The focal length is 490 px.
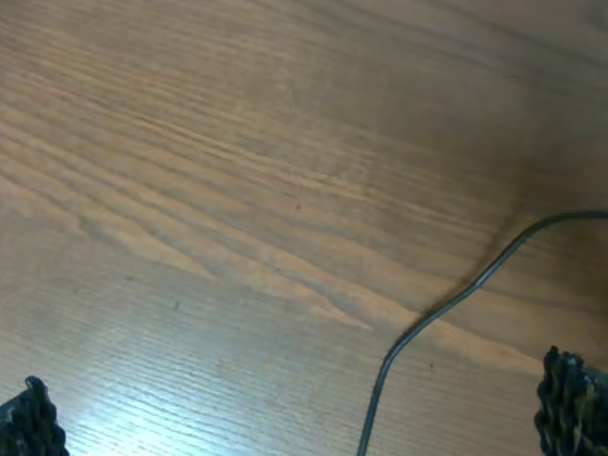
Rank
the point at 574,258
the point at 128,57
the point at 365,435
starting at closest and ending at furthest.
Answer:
1. the point at 365,435
2. the point at 574,258
3. the point at 128,57

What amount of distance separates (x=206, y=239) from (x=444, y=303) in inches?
6.32

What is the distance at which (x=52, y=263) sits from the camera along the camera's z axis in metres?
0.316

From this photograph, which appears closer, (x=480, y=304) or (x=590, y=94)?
(x=480, y=304)

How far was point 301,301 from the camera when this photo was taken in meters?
0.313

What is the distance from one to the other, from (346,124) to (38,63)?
225 mm

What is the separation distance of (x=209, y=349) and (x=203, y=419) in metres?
0.044

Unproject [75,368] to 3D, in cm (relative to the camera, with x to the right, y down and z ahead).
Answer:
(-14.9, 9.2, 30.5)

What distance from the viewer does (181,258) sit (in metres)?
0.317

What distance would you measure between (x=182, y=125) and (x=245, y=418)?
199 millimetres

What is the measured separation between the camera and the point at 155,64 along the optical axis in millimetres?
340

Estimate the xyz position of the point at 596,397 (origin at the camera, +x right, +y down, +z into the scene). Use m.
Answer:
(0.047, 0.027, 0.079)

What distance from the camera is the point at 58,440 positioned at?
9.8 cm

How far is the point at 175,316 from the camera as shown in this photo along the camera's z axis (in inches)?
12.23

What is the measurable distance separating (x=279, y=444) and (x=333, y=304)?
0.094 m

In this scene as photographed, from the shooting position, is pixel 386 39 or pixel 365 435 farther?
pixel 386 39

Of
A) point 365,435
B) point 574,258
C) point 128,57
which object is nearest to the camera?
point 365,435

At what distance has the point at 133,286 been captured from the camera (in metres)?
0.314

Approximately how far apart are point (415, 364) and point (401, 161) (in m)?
0.132

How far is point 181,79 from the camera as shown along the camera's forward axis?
0.338 meters

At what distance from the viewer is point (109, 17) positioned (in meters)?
0.346

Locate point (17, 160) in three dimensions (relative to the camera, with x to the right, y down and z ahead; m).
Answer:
(-0.200, -0.047, 0.328)

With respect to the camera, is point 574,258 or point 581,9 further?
point 581,9
